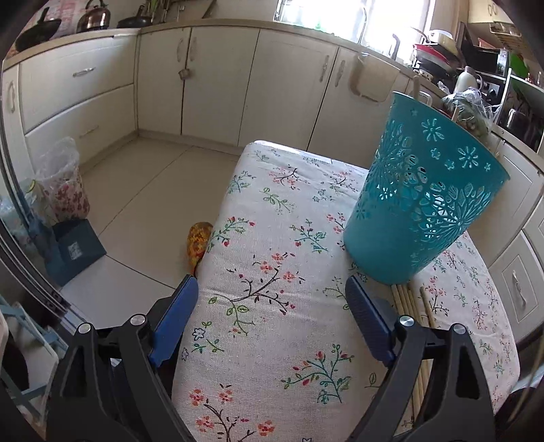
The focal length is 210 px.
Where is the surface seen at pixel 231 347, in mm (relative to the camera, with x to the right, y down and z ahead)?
(-25, 82, 116)

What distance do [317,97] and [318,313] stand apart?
0.980 meters

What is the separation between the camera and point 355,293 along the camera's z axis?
0.332 feet

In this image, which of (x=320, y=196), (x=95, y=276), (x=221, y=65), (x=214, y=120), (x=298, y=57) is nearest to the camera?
(x=320, y=196)

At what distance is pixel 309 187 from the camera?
273 millimetres

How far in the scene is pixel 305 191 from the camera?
26.5cm

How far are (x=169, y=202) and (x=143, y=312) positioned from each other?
1.557ft

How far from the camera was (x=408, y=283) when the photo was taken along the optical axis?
19.1cm

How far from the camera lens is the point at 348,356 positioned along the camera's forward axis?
125mm

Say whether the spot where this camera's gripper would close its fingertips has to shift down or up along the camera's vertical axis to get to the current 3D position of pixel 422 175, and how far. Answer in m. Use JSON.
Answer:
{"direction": "up", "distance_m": 0.066}

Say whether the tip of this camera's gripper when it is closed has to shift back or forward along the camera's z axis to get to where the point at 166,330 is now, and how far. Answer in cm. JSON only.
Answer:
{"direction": "back", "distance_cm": 6.0}

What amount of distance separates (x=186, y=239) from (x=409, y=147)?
704mm

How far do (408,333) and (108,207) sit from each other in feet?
3.245

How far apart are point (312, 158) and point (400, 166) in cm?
22.4

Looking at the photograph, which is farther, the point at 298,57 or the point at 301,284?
the point at 298,57

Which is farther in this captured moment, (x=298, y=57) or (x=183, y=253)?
(x=298, y=57)

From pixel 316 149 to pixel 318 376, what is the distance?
1.061m

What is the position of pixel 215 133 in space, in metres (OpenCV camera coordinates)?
(-0.310, -0.490, 1.077)

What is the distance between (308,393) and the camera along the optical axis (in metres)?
0.101

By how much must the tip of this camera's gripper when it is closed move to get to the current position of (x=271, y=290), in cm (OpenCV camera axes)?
(0.1, 1.9, 2.6)

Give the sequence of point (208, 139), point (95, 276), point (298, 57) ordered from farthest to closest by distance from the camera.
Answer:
point (208, 139)
point (298, 57)
point (95, 276)

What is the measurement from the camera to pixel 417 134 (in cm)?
10.9

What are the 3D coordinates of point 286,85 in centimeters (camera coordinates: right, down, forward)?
(7.5, -64.3, 84.1)

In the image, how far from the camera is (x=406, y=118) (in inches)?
4.53

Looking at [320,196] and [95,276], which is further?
[95,276]

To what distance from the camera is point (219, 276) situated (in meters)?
0.154

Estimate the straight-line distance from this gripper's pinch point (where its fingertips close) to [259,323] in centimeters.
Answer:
3.8
